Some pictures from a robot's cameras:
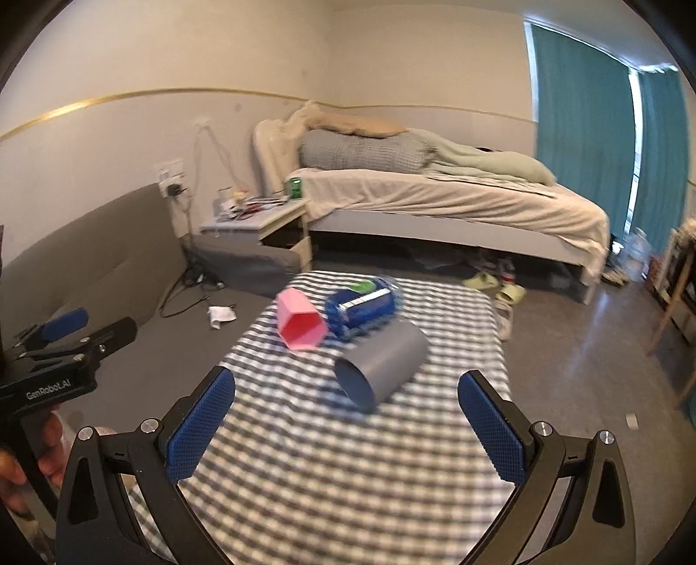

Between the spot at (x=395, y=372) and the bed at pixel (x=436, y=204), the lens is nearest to the spot at (x=395, y=372).
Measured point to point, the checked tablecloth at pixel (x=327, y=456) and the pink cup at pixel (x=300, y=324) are 184 mm apart.
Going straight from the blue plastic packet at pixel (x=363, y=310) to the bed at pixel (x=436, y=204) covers 1149 mm.
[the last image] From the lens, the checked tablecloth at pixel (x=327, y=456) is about 240 mm away.
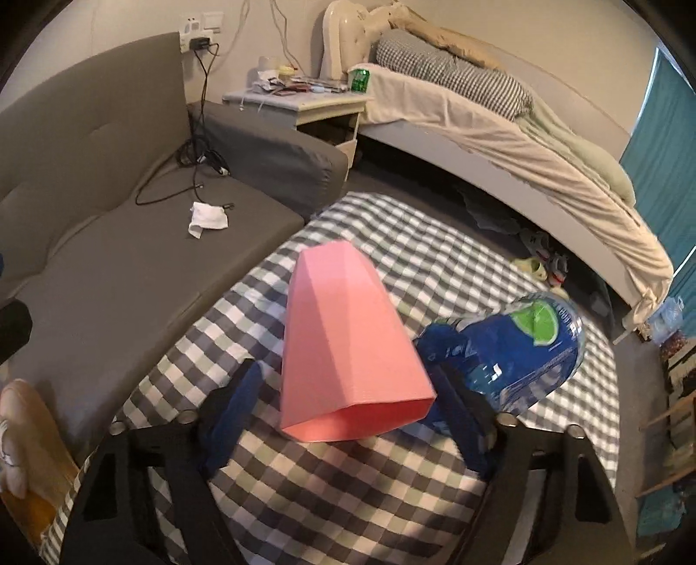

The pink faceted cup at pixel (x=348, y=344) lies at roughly 96 mm from the camera.
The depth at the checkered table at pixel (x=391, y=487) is 114 mm.
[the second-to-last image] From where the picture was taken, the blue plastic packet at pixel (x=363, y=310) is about 376 mm away.
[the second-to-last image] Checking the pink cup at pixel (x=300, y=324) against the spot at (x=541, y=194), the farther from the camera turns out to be the spot at (x=541, y=194).
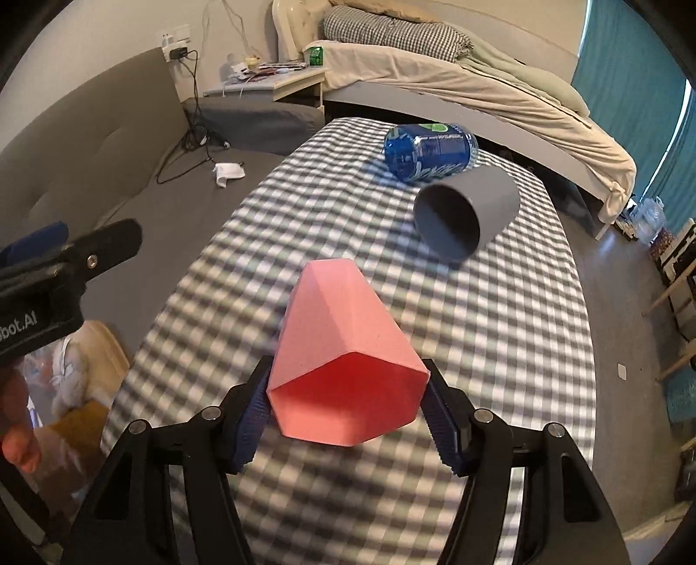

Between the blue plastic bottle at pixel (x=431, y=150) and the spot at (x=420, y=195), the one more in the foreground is the spot at (x=420, y=195).
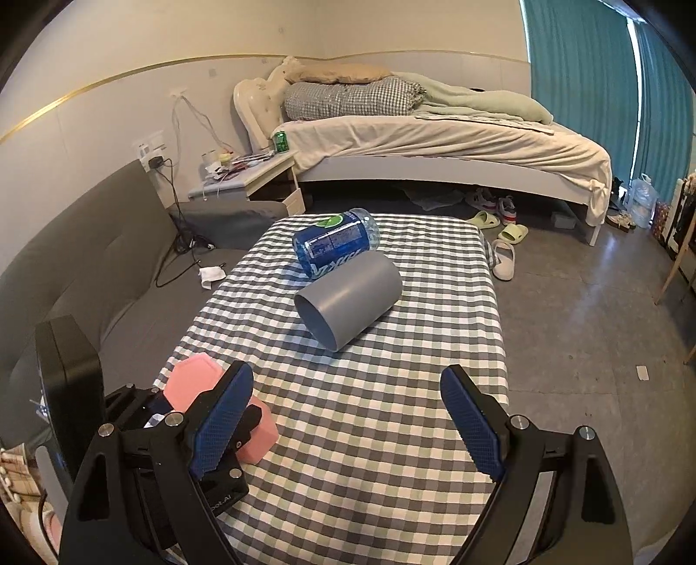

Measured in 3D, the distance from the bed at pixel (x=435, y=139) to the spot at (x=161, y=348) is 1421 mm.
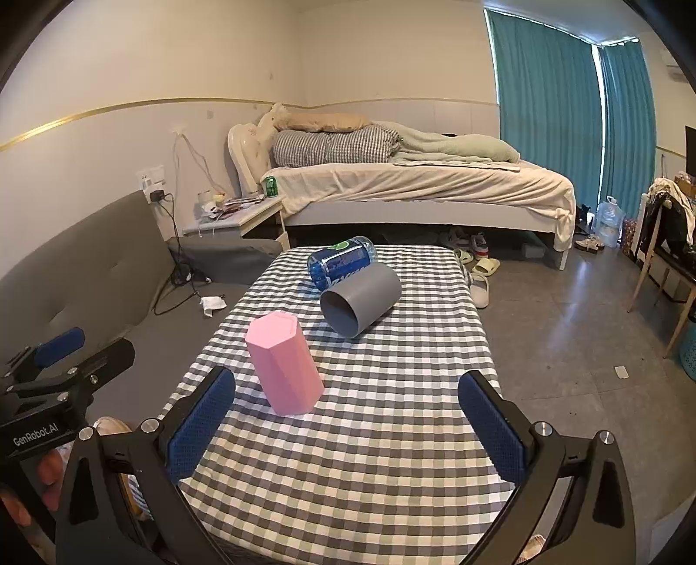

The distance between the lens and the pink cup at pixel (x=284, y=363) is 228 mm.
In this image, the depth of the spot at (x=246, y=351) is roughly 348 mm.
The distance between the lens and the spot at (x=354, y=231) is 1992 mm.
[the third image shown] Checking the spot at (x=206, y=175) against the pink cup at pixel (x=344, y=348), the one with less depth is the pink cup at pixel (x=344, y=348).
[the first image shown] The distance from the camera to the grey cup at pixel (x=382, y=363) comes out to 271 mm.
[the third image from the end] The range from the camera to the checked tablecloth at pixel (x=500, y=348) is 185 mm.
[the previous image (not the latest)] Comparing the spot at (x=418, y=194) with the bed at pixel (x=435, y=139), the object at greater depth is the spot at (x=418, y=194).
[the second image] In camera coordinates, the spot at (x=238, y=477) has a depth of 103 mm.
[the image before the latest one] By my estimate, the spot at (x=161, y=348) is 586 mm from the camera.
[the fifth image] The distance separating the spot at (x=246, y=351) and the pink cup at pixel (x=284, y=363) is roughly 148 mm.
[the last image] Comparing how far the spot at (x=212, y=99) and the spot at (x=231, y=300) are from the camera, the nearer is the spot at (x=231, y=300).
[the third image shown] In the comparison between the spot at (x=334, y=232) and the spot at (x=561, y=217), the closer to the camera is the spot at (x=334, y=232).
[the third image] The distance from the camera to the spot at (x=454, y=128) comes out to 273 mm.
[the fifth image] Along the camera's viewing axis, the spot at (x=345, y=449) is 222 mm out.
